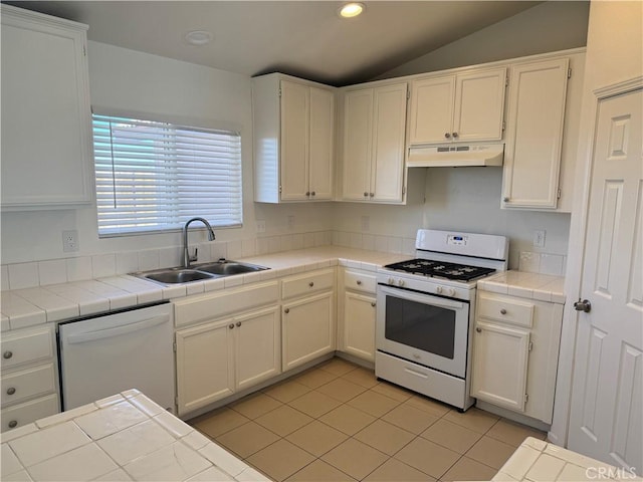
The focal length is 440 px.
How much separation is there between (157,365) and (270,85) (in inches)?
86.9

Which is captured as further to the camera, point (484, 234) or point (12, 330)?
point (484, 234)

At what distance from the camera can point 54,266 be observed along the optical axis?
2.58 metres

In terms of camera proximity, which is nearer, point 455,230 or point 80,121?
point 80,121

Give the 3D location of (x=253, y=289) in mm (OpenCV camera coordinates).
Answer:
(-462, 332, 2977)

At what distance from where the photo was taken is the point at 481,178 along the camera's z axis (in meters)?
3.36

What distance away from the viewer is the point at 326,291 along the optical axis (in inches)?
140

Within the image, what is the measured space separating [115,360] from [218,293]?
2.32ft

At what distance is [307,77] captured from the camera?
12.4ft

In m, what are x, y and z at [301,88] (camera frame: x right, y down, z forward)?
(-0.16, -1.24, 3.55)

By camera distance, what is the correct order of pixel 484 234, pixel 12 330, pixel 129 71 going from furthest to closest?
pixel 484 234
pixel 129 71
pixel 12 330

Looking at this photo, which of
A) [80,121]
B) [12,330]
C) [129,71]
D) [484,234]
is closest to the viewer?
[12,330]

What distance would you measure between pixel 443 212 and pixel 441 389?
140 centimetres

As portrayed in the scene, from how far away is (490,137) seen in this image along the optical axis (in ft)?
9.87

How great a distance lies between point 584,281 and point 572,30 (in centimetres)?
176

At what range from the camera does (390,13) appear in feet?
9.58

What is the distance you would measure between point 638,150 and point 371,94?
2124 mm

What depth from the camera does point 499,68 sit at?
2932 mm

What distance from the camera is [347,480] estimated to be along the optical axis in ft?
7.48

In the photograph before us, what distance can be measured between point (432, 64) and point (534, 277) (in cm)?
191

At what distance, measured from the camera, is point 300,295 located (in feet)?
11.0

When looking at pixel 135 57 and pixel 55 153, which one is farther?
pixel 135 57

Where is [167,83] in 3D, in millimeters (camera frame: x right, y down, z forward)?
(-1066, -1087, 3018)
